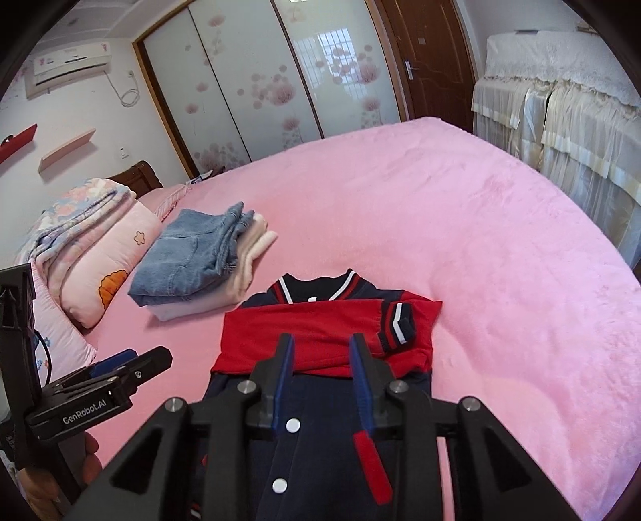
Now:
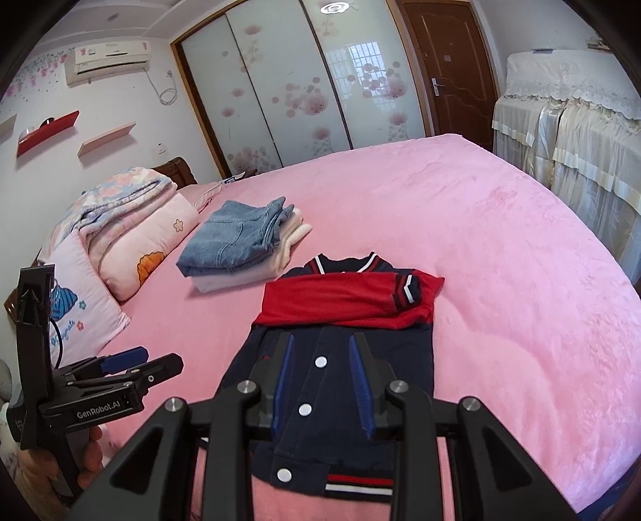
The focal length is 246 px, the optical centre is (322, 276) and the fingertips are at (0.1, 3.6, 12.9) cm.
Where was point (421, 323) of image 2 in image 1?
[417, 373]
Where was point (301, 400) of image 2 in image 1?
[274, 474]
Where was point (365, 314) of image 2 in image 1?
[343, 359]
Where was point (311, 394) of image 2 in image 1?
[285, 466]
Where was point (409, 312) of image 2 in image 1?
[400, 357]
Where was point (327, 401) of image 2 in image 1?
[303, 476]
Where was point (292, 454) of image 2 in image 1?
out of view
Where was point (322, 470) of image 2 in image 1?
out of view
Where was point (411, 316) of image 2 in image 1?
[403, 364]
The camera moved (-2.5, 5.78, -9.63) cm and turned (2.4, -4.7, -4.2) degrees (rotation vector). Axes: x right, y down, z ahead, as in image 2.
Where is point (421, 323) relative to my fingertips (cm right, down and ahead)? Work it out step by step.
In image 1: (417, 373)
Lens distortion: too large to triangulate
Depth by eye ≈ 33.1 cm
Right of the camera ≈ 14.3 cm
Down from the camera ≈ 6.8 cm
From the fingertips = (right, down, depth) − fingertips = (14.3, 6.8, 33.1) − (0.1, 3.6, 12.9) = (14.2, 3.2, 20.2) cm
Between the fingers? no
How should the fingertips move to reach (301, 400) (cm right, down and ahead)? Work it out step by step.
In image 1: (274, 474)
Lens distortion: too large to triangulate
Depth by eye ≈ 29.5 cm
Right of the camera ≈ -2.7 cm
Down from the camera ≈ 16.3 cm
From the fingertips = (right, down, depth) − fingertips = (-2.7, 16.3, 29.5) − (0.1, 3.6, 12.9) = (-2.8, 12.7, 16.6) cm
Between the fingers? no
